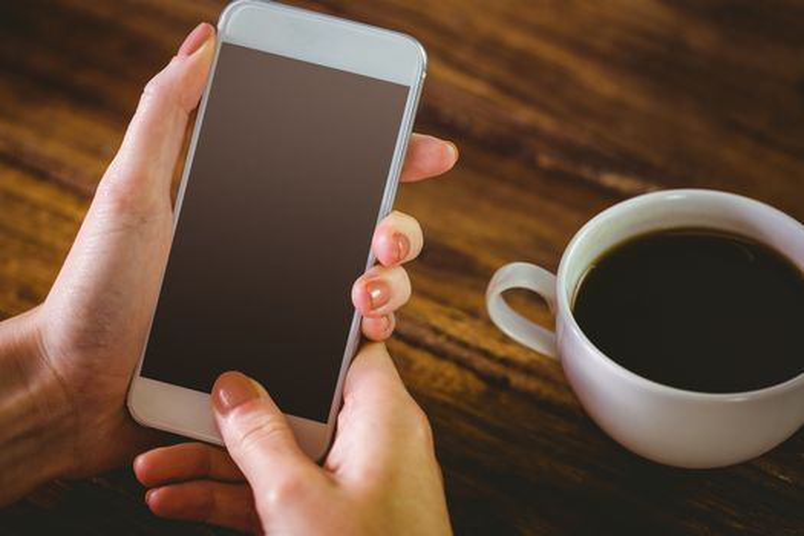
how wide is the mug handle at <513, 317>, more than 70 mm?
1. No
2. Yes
1. No
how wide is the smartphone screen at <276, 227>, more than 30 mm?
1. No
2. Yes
2. Yes
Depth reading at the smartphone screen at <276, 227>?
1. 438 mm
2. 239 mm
1. 438 mm
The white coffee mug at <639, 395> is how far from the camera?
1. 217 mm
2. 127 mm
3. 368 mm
3. 368 mm
